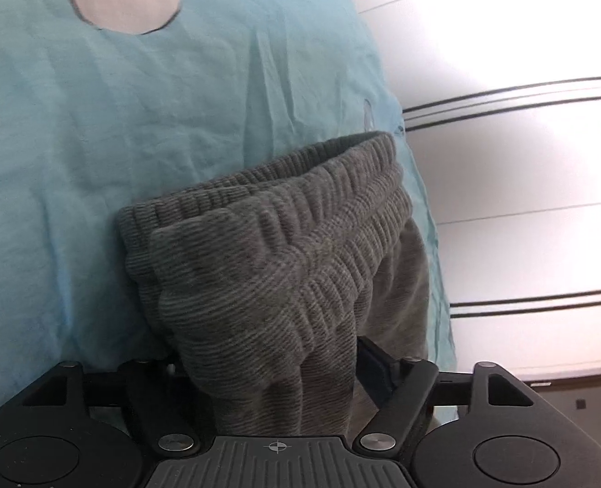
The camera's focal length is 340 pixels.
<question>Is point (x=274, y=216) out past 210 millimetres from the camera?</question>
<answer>no</answer>
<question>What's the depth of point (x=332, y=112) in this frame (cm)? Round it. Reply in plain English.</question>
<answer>From the viewpoint of this photo, point (x=332, y=112) is 23 centimetres away.</answer>
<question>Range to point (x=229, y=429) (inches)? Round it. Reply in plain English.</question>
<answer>The distance from the camera to point (x=229, y=429) is 3 inches.</answer>
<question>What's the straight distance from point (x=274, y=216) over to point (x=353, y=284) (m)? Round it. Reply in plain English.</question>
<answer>A straight line from point (x=274, y=216) to point (x=353, y=284) would be 0.04 metres long.</answer>
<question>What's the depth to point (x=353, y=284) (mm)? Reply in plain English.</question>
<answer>The z-distance from the camera to point (x=353, y=284) is 115 millimetres.</answer>
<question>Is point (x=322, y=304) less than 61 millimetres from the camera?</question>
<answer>no</answer>
